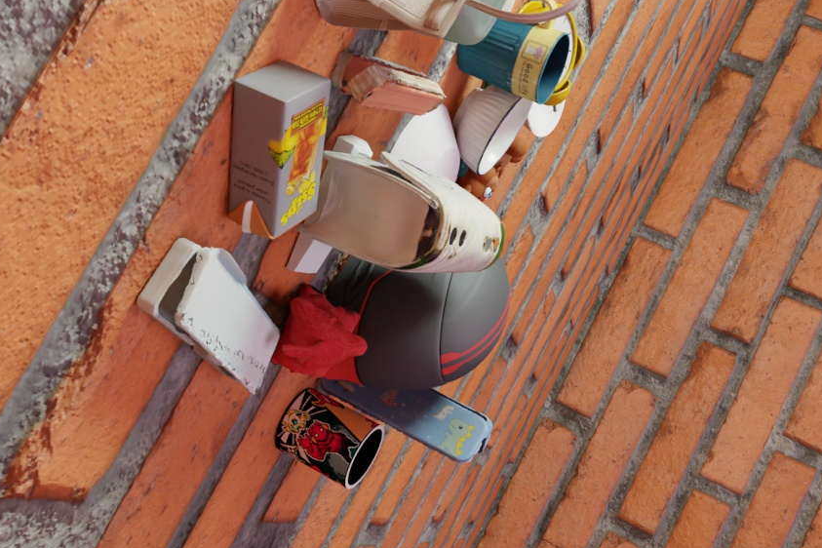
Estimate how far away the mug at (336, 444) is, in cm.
106.1
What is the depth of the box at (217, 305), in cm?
76.6
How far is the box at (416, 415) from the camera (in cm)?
107.7
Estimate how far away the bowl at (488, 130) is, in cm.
109.5
